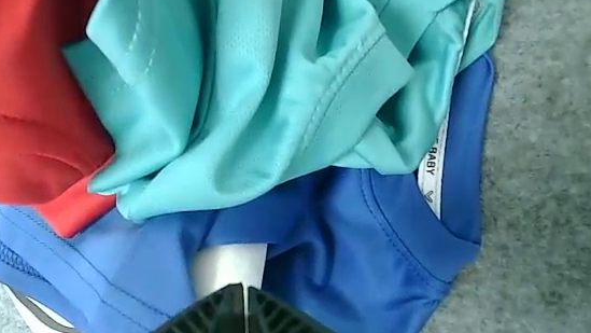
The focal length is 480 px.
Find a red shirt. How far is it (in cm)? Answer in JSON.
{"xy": [2, 74], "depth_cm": 12.3}
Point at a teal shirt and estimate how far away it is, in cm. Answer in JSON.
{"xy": [251, 74], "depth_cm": 14.4}
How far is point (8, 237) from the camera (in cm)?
22.6
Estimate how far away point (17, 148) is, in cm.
13.5
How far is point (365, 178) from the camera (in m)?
0.22
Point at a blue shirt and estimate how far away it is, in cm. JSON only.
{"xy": [359, 255], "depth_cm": 22.5}
